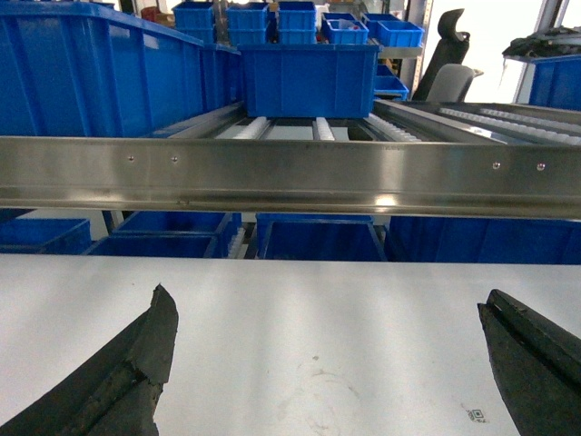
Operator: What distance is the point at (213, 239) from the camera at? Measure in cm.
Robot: 106.6 cm.
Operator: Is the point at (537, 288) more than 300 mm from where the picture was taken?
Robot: Yes.
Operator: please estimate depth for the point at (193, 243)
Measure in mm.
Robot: 1066 mm.
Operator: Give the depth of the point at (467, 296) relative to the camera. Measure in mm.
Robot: 490 mm.
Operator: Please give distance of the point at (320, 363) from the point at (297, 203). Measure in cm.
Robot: 21.2 cm.
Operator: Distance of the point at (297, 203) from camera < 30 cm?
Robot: No.
